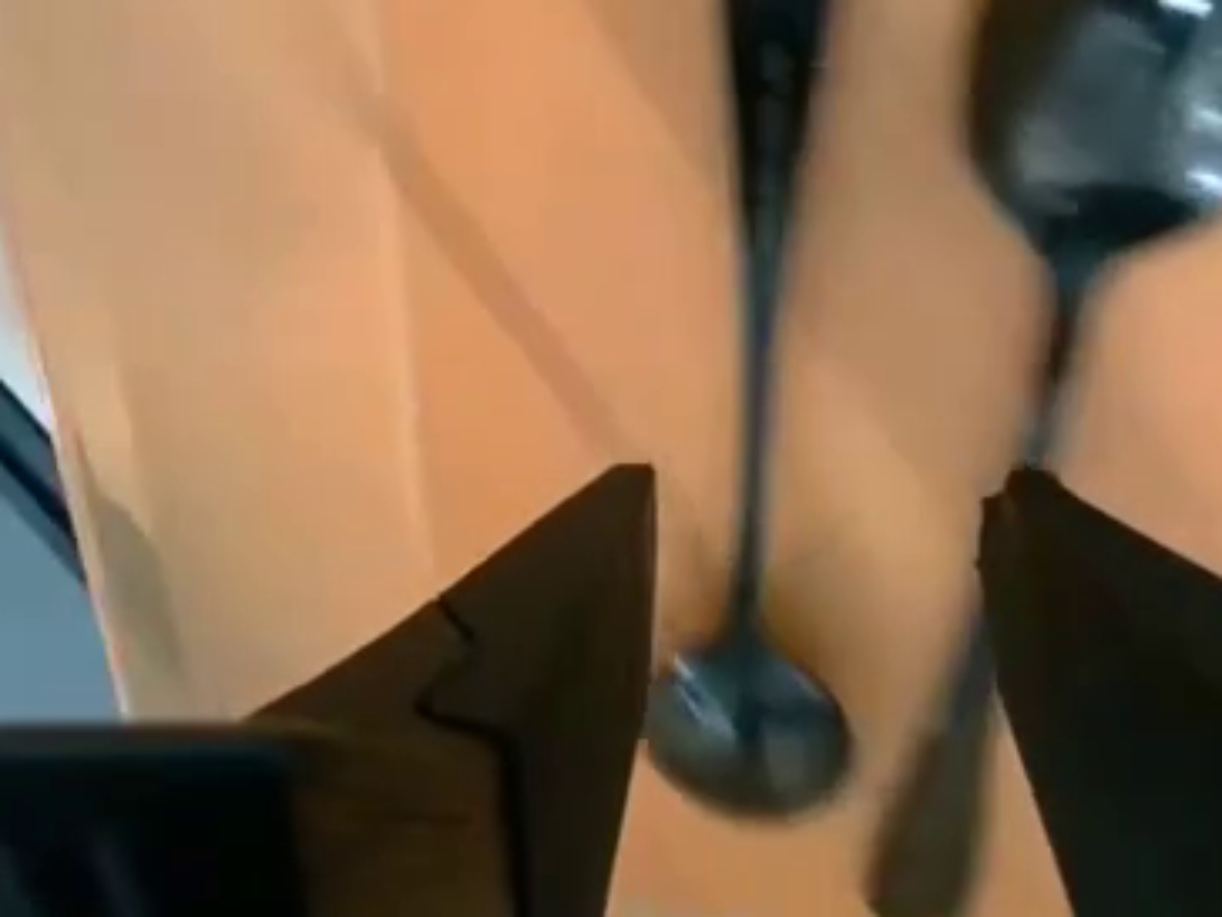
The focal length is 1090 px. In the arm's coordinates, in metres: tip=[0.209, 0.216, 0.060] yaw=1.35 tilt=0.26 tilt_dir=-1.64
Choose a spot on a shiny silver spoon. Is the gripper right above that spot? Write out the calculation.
Shiny silver spoon: at (1159, 31)
Where the gripper would land: (890, 298)
Error right in the picture ~ 0.030 m
Error up in the picture ~ 0.043 m
Picture right, in the arm's axes = (cos(yaw), sin(yaw)) = (cos(1.35), sin(1.35)) = (0.219, 0.976)
Picture up, in the arm's axes = (-sin(yaw), cos(yaw)) = (-0.976, 0.219)
Move = error right * picture right + error up * picture up = 0.030 * (0.219, 0.976) + 0.043 * (-0.976, 0.219) = (-0.035, 0.039) m
New position = tip + move = (0.209, 0.216) + (-0.035, 0.039) = (0.174, 0.255) m
Length of the move = sqrt((-0.035)**2 + 0.039**2) = 0.052 m
Lined up (within 0.02 m)? 0.052 >= 0.02, so no
